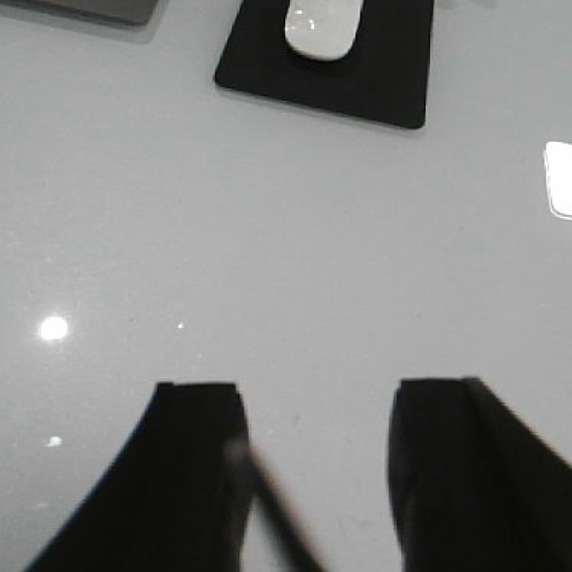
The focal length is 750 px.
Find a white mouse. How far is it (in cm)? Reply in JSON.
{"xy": [325, 6], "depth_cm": 61.7}
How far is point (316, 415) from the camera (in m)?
0.405
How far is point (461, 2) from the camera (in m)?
0.695
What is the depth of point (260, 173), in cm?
51.5
